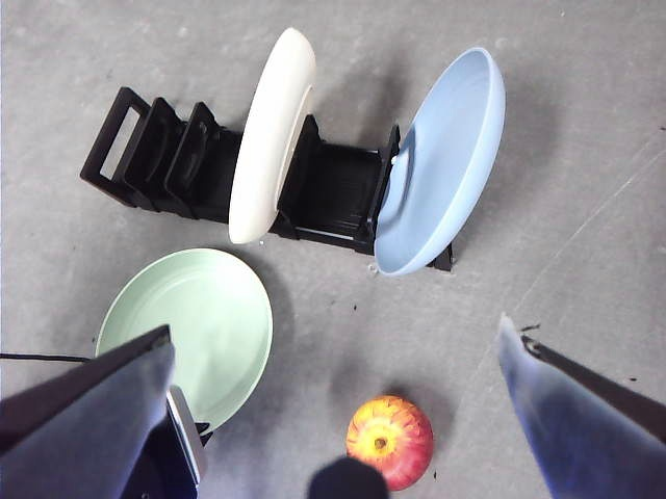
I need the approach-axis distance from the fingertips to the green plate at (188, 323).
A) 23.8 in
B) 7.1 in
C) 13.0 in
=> C
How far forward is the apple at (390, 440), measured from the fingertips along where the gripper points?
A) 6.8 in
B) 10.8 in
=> A
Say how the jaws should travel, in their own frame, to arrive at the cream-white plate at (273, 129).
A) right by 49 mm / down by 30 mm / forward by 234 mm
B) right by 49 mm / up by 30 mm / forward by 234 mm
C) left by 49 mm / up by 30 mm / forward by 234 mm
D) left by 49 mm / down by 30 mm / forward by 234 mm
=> C
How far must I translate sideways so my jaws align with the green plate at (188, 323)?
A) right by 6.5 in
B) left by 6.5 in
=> B
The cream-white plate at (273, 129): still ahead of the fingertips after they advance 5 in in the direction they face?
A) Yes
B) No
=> A
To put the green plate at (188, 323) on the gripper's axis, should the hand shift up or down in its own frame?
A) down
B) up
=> A
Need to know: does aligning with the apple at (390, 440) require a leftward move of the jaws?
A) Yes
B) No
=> B
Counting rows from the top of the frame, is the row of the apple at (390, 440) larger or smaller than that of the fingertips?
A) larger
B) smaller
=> A
